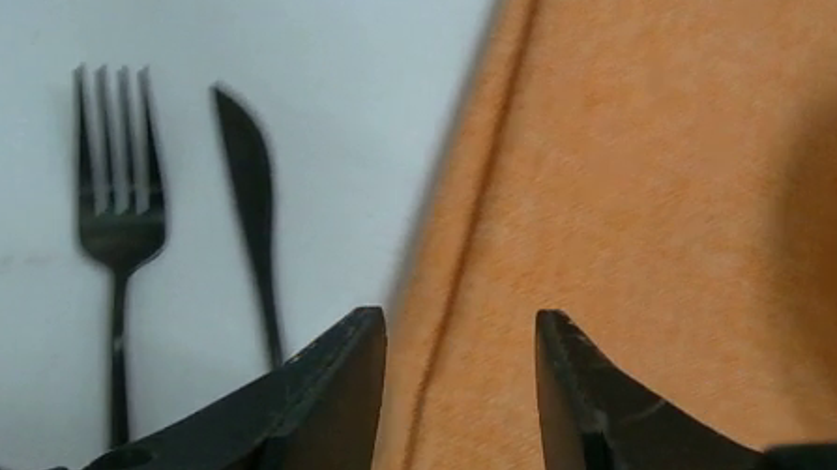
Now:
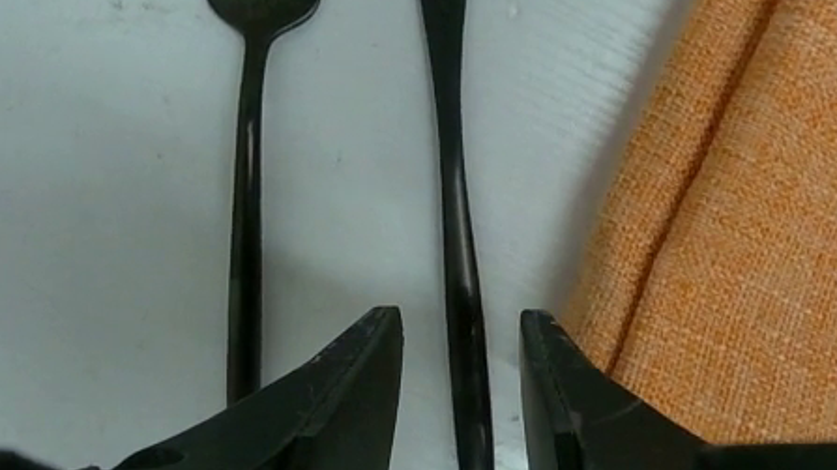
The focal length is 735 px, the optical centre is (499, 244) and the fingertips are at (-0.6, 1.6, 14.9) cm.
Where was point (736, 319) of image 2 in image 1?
[489, 425]
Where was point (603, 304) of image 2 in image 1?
[395, 426]
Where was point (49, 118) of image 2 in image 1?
out of view
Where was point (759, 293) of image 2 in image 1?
[505, 404]
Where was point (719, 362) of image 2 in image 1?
[481, 457]
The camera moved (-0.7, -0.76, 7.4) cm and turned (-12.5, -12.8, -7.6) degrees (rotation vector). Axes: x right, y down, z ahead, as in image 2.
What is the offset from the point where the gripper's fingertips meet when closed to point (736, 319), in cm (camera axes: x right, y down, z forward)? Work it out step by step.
In image 1: (489, 425)
Lens distortion: small
Corrected for the turn = (489, 425) rotated by (12.5, 12.8, 7.6) degrees = (640, 271)
Parallax in x = 640 − 736 = -96 px
Pixels from centre = 640 − 499 = 141 px
Depth = (focal length × move right − pixels from centre × move ahead) ÷ parallax = (735 × (-0.7) − 141 × 7.4) ÷ (-96) = (-514.5 − 1043.4) ÷ (-96) = -1557.9 ÷ (-96) = 16.2 cm
Right of the camera = (x − centre x) × depth ÷ focal length = (736 − 499) × 16.2 ÷ 735 = 5.2 cm
Down from the camera = (y − centre y) × depth ÷ focal length = (319 − 244) × 16.2 ÷ 735 = 1.7 cm
Offset = (right, down, depth) − fingertips = (5.2, 1.7, 16.2) − (-0.6, 1.6, 14.9) = (5.8, 0.1, 1.3) cm
Between the fingers? no
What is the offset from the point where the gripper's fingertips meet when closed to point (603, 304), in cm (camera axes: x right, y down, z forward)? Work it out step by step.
In image 1: (395, 426)
Lens distortion: small
Corrected for the turn = (395, 426) rotated by (12.5, 12.8, 7.6) degrees = (549, 257)
Parallax in x = 549 − 603 = -54 px
Pixels from centre = 549 − 499 = 50 px
Depth = (focal length × move right − pixels from centre × move ahead) ÷ parallax = (735 × (-0.7) − 50 × 7.4) ÷ (-54) = (-514.5 − 370) ÷ (-54) = -884.5 ÷ (-54) = 16.4 cm
Right of the camera = (x − centre x) × depth ÷ focal length = (603 − 499) × 16.4 ÷ 735 = 2.3 cm
Down from the camera = (y − centre y) × depth ÷ focal length = (304 − 244) × 16.4 ÷ 735 = 1.3 cm
Offset = (right, down, depth) − fingertips = (2.3, 1.3, 16.4) − (-0.6, 1.6, 14.9) = (2.9, -0.3, 1.5) cm
Between the fingers? maybe
